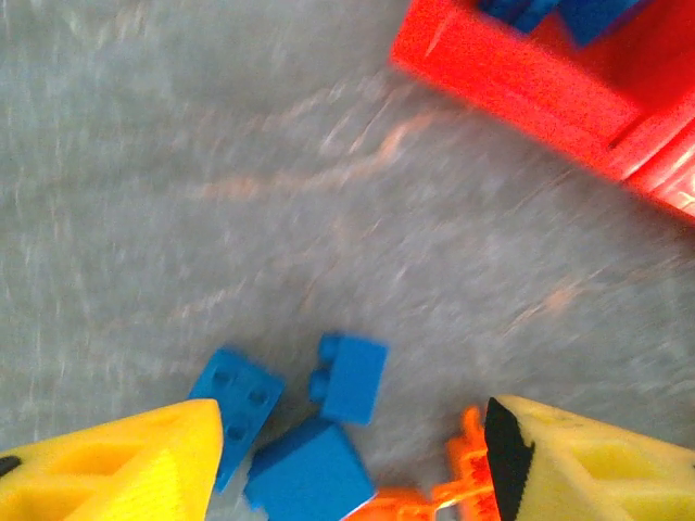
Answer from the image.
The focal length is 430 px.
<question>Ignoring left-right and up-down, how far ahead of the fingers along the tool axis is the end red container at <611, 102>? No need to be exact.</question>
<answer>Still 5 in.</answer>
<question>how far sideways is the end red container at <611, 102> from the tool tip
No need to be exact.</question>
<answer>4 in right, approximately.</answer>
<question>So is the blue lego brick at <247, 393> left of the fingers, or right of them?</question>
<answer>I'd say left.</answer>
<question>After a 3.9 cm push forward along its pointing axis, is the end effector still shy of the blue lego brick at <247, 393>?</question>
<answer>Yep.</answer>
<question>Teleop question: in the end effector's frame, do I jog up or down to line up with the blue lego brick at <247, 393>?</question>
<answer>You'd move down.</answer>
